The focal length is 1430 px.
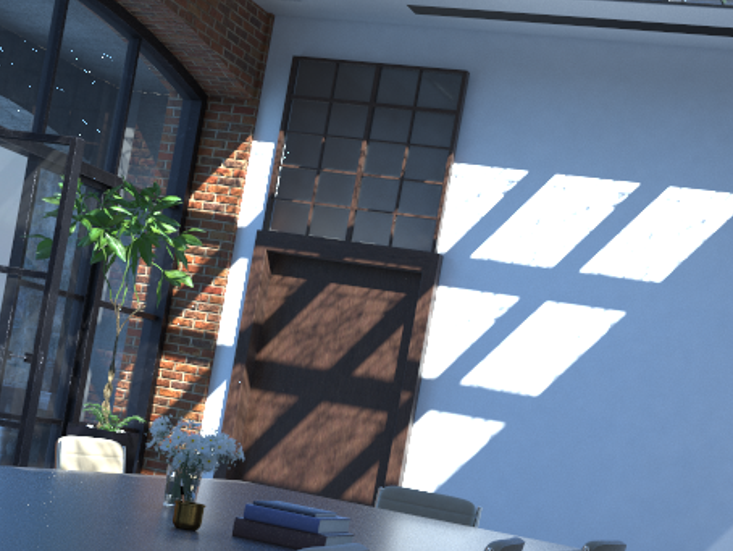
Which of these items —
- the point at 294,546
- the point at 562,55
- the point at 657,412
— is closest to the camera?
the point at 294,546

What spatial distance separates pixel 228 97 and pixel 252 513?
6819 millimetres

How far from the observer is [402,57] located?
10.3 metres

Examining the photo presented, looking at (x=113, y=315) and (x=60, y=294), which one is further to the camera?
(x=113, y=315)

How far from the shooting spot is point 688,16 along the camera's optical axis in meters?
8.92

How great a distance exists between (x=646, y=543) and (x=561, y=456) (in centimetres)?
80

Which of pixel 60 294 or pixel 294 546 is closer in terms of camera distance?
pixel 294 546

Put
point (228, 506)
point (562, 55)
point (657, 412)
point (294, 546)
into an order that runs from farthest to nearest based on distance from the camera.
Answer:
point (562, 55)
point (657, 412)
point (228, 506)
point (294, 546)

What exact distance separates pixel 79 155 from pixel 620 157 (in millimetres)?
3610

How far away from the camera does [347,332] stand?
10.1 m

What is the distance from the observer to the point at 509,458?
9499 mm

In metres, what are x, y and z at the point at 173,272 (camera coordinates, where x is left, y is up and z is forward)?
(1.27, 0.01, 9.54)

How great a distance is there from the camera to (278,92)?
34.7 ft

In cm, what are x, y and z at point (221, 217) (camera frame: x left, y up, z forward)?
(104, 41, 1051)

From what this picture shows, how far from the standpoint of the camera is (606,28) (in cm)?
946

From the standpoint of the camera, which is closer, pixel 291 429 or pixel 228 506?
pixel 228 506

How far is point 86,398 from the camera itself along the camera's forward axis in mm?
9811

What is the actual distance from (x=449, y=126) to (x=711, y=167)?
1.81 m

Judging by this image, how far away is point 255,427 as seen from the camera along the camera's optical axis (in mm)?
10271

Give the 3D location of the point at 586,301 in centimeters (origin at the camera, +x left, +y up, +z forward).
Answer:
(-146, -17, 948)

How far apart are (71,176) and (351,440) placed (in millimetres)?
3043

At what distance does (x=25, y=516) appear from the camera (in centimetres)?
372

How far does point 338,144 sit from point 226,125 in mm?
901
